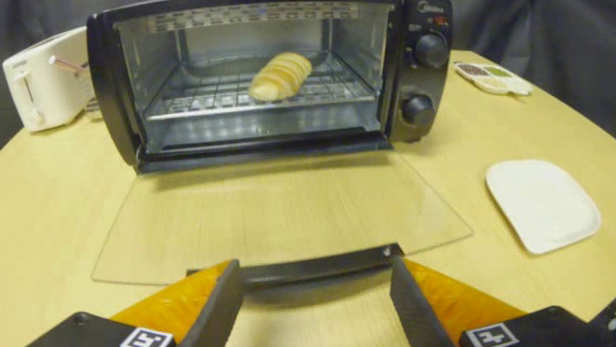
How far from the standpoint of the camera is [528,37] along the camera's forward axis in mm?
740

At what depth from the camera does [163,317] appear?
0.09 metres

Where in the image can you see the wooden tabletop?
[24,236]

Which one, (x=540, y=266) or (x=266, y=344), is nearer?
(x=266, y=344)

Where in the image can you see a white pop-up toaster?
(45, 89)

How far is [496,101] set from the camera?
1.566 feet

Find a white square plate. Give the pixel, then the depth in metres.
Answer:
[542,204], 0.237 metres

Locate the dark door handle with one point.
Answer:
(321, 267)

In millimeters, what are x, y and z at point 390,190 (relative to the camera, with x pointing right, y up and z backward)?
(80, -20, -291)

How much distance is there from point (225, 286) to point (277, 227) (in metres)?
0.13

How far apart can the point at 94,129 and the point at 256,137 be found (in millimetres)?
322

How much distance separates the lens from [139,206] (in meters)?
0.27

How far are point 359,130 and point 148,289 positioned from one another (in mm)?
269

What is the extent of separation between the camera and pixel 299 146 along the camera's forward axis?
1.018 ft

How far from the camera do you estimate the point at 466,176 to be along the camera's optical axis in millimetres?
307

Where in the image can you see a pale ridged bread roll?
(280, 75)

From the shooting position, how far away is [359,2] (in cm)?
22.0

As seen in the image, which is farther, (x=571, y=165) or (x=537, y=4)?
(x=537, y=4)

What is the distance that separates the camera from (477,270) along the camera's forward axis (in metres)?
0.20

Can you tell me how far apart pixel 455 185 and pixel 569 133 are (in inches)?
12.55

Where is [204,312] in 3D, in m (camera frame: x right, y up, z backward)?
(-0.038, -0.059, -0.096)

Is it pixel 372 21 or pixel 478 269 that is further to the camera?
pixel 372 21
